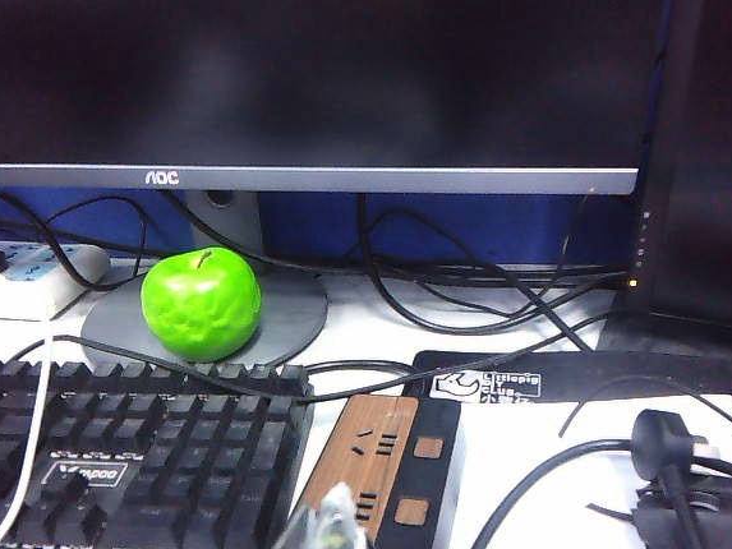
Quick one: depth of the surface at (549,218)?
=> approximately 21.5 inches
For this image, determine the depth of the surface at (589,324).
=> approximately 18.4 inches
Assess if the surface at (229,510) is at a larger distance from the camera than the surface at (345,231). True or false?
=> false
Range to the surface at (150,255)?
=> approximately 23.4 inches
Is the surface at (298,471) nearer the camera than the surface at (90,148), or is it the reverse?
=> the surface at (298,471)
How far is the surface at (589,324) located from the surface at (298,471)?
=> approximately 10.6 inches
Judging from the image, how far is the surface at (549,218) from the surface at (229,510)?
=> approximately 15.5 inches
